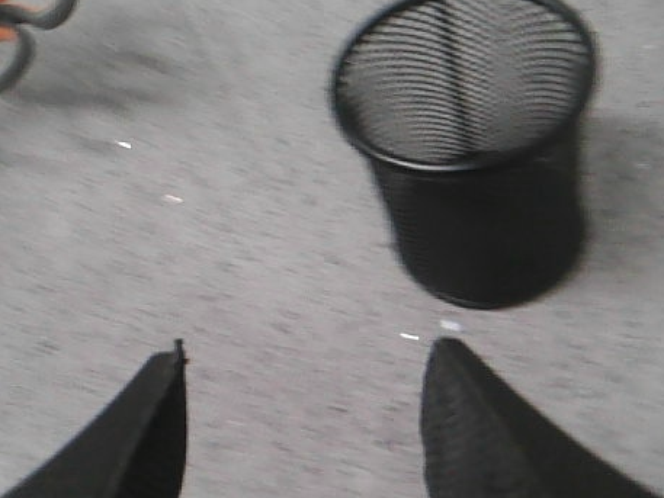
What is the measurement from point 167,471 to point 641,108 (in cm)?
30.1

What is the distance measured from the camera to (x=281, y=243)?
1.129 feet

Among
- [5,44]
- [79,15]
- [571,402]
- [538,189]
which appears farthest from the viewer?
[79,15]

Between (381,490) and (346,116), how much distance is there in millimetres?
137

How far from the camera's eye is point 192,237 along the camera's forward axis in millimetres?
361

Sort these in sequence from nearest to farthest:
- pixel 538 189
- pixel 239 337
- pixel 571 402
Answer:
pixel 538 189 < pixel 571 402 < pixel 239 337

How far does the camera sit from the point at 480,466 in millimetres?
88

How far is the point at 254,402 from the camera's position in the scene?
0.302 meters

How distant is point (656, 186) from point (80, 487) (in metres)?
0.288

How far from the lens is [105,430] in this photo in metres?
0.087

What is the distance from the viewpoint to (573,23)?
9.35 inches

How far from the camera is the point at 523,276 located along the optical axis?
0.283 m

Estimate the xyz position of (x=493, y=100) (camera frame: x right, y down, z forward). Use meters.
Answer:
(0.069, -0.063, 0.303)

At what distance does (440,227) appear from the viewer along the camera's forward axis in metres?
0.254

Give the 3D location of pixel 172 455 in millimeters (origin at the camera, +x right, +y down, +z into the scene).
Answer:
(-22, 28, 98)

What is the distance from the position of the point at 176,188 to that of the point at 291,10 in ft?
0.476

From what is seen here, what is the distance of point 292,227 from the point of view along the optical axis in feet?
1.141

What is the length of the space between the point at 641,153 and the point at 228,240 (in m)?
0.195

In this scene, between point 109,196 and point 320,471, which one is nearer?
point 320,471

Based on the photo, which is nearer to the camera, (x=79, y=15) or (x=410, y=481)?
(x=410, y=481)

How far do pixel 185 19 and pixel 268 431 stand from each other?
297 millimetres

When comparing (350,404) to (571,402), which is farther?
(350,404)

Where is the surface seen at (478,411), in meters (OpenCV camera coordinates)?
(0.018, 0.020, 0.090)
